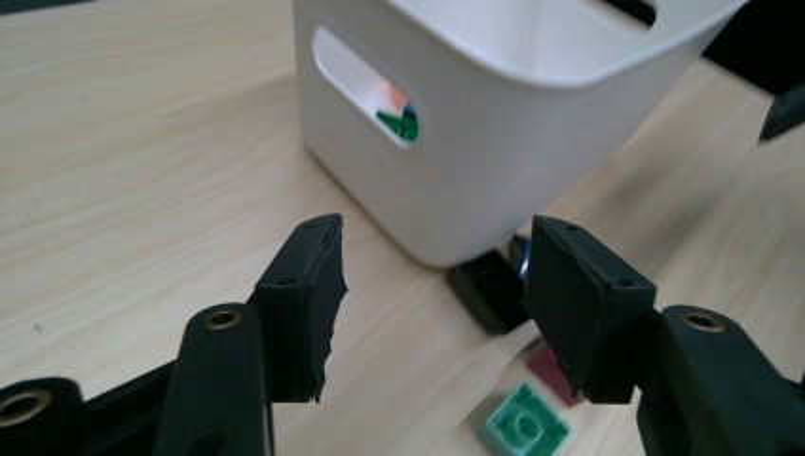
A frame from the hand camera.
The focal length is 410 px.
- Work out whether the bin or the black brick is the more distant one. Reply in plain English.
- The black brick lies farther out.
- Could a parallel gripper set to 8 centimetres close around the black brick? Reply YES or NO.
- YES.
